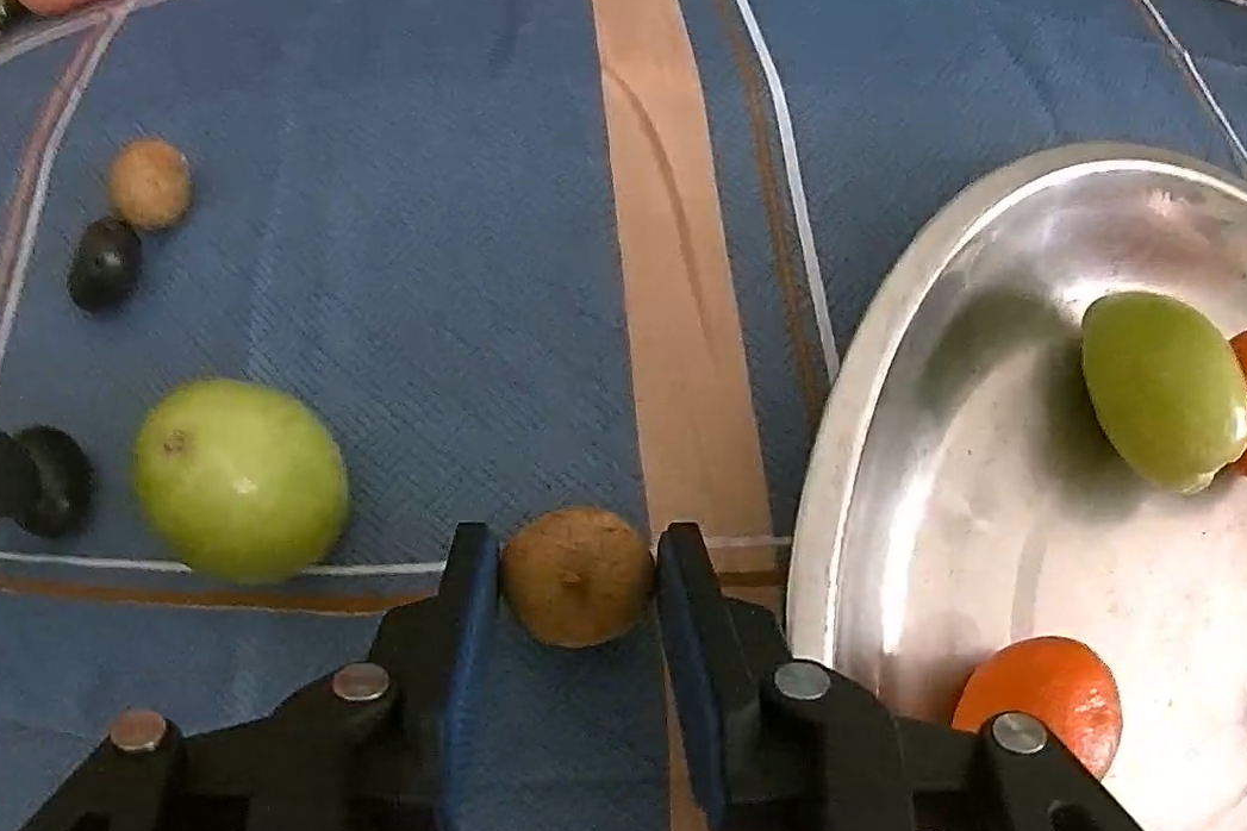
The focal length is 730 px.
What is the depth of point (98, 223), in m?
0.172
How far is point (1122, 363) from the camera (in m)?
0.129
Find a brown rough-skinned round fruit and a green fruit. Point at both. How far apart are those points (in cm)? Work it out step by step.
Brown rough-skinned round fruit: at (575, 573), depth ~ 11.5 cm
Green fruit: at (238, 472), depth ~ 11.3 cm
Difference in the image plane ~ 5.9 cm
Depth difference = 11.5 - 11.3 = 0.2 cm
Straight-line distance = sqrt(difference in the image plane**2 + depth difference**2) = sqrt(5.9**2 + 0.2**2) = 5.9 cm
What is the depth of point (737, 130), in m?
0.180
